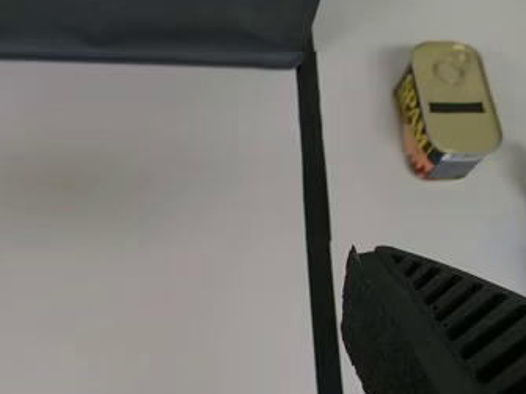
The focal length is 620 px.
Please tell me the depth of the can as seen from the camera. About 46.5 cm from the camera.
